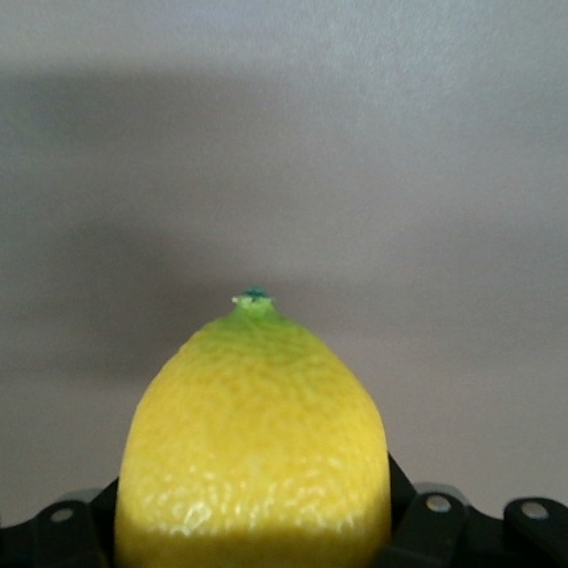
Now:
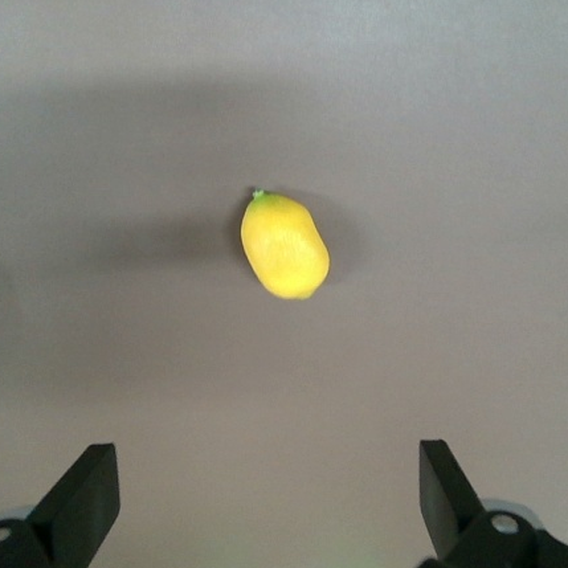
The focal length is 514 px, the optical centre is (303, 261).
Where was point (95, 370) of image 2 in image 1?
hidden
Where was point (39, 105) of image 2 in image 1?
out of view
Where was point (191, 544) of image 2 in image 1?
out of view
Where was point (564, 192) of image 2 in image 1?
out of view
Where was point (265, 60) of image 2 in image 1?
[365, 19]
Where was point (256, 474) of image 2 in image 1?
out of view
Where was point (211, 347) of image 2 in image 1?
hidden
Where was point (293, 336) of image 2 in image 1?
hidden
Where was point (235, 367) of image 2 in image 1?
hidden
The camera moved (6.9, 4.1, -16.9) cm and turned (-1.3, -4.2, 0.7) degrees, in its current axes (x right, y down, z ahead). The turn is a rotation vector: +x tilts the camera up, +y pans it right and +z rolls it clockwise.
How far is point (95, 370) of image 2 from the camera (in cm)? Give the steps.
In image 1: hidden, so can't triangulate
Depth ≈ 48.1 cm
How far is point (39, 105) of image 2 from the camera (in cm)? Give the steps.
In image 1: out of view, so can't triangulate
Depth ≈ 39.1 cm
